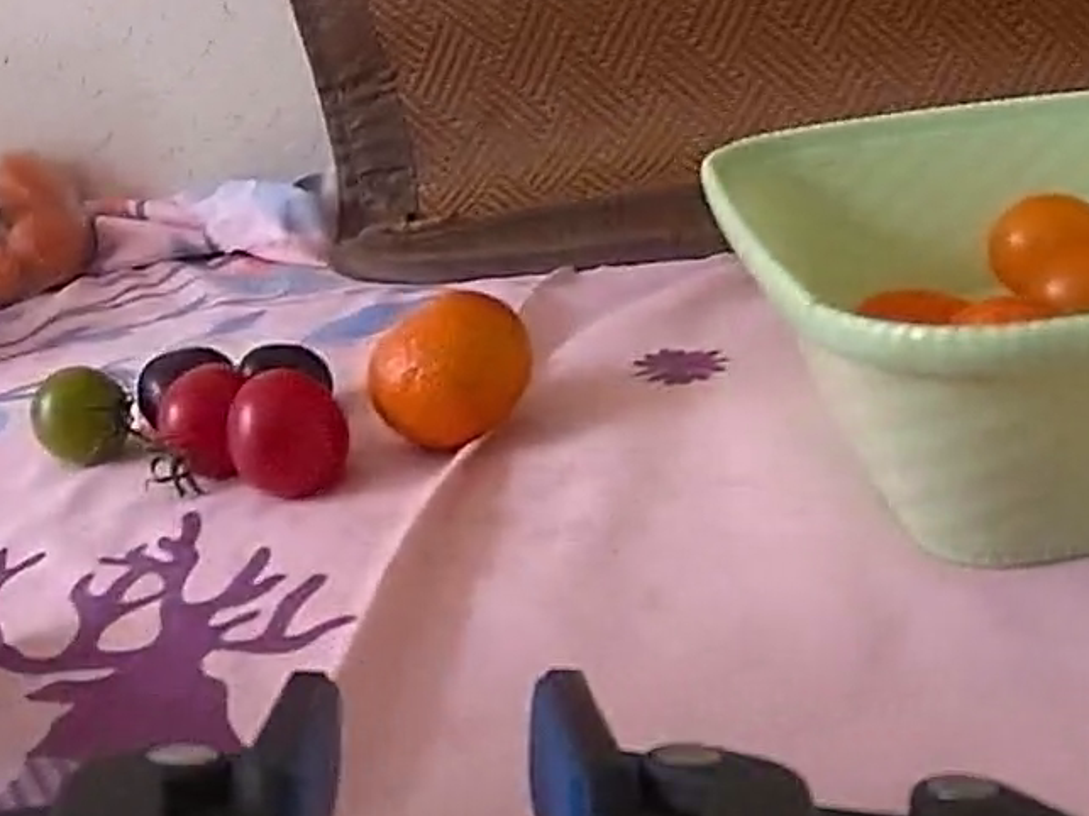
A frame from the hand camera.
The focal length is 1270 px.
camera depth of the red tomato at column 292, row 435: 298 millimeters
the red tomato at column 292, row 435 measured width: 29 millimeters
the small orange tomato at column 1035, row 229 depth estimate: 295 millimeters
